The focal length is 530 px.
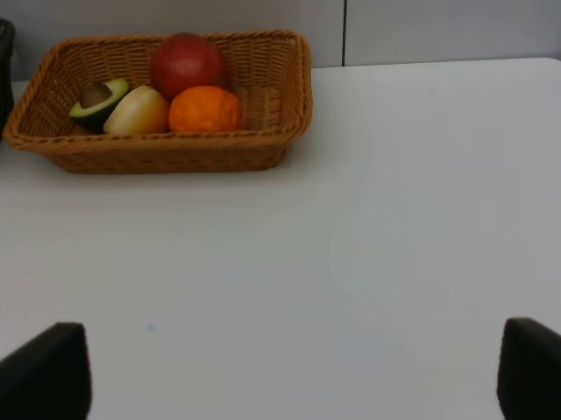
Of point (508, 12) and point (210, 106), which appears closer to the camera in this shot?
point (210, 106)

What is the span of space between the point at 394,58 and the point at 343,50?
64 mm

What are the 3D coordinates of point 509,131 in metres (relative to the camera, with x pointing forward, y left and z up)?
(0.556, -0.241, 0.086)

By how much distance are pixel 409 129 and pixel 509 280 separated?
20.8cm

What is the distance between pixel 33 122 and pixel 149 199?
13.7cm

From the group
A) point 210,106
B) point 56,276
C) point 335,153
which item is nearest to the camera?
point 56,276

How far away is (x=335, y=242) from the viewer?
465mm

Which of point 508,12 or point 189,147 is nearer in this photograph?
point 189,147

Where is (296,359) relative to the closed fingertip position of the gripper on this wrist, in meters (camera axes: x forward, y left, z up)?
(0.269, -0.009, -0.076)

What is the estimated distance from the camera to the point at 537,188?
0.50m

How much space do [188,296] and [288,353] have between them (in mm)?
99

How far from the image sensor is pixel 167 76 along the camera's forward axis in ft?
1.78

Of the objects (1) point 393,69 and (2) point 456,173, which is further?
(1) point 393,69

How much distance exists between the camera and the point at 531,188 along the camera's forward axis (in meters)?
0.50

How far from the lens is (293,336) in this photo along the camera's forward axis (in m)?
0.40

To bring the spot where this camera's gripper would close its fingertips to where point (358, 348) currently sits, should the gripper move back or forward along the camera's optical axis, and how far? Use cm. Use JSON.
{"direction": "forward", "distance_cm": 27.3}

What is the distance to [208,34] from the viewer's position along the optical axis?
0.60 m

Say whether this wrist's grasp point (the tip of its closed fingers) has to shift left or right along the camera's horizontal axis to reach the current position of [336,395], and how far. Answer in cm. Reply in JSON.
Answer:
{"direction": "right", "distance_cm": 3.5}

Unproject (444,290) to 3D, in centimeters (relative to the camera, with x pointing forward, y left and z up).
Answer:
(42.3, -13.2, -6.1)

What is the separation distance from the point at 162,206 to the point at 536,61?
47.9 cm

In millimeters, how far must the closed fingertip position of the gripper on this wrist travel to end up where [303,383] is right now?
272

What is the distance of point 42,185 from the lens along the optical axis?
540mm

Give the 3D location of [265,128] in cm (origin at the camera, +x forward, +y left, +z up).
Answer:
(58.3, 1.5, 9.5)

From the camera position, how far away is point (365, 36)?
63.5 cm

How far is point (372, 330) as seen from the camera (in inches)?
15.83

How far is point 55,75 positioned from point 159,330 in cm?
32.8

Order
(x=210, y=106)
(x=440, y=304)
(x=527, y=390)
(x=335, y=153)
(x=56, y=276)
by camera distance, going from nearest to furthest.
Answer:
(x=527, y=390) → (x=440, y=304) → (x=56, y=276) → (x=210, y=106) → (x=335, y=153)
